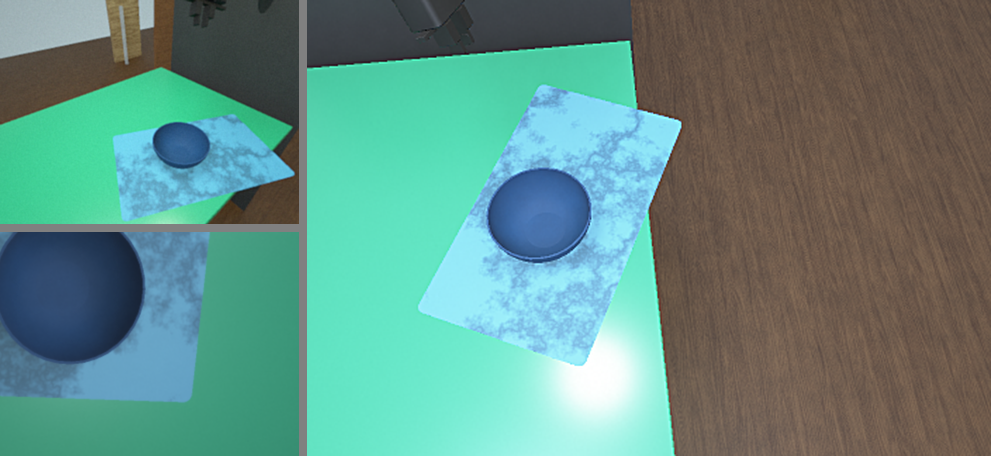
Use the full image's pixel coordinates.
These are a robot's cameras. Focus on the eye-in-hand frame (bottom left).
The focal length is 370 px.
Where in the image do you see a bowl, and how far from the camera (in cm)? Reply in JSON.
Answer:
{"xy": [68, 286], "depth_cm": 44.7}

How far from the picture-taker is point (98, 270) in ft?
1.489

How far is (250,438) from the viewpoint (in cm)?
59.0

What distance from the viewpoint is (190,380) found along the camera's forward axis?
0.537 m

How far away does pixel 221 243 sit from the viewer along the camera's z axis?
1.737ft
